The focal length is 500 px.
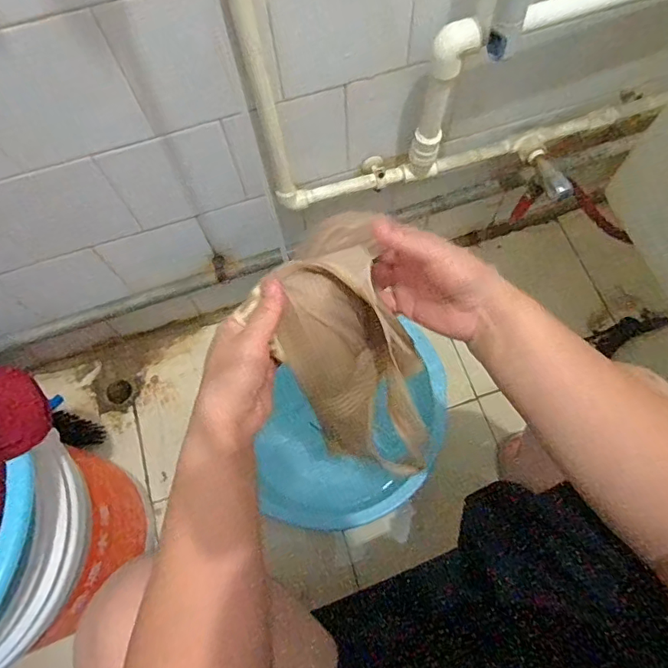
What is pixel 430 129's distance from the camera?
62.2cm

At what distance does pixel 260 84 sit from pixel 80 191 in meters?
0.270

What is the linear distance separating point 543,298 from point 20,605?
0.935m

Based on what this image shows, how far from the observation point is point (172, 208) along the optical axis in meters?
0.681

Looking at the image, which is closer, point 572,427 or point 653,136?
point 572,427

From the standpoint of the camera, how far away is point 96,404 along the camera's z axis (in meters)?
0.924

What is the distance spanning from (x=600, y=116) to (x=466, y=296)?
51.7 cm

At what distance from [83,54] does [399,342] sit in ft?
1.297

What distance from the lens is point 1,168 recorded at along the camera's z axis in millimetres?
542

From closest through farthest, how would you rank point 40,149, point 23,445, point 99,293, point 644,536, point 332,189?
point 644,536, point 23,445, point 40,149, point 332,189, point 99,293

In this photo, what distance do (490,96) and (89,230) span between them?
580 mm

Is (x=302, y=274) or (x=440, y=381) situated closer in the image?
(x=302, y=274)

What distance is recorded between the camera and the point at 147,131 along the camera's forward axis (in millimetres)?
553

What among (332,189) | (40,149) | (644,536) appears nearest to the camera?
(644,536)

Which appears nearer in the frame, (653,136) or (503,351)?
(503,351)

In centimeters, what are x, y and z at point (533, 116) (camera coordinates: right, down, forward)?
(29.5, -32.3, 73.6)

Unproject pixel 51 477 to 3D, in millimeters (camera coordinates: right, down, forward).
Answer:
(-305, 155, 538)

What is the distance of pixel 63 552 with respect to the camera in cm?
53.2

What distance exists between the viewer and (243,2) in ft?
1.448

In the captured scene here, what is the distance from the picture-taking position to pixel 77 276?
740 millimetres

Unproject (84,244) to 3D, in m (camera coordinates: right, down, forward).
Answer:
(-0.349, -0.125, 0.696)

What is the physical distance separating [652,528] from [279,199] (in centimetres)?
55.2

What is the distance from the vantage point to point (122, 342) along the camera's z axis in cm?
96.8
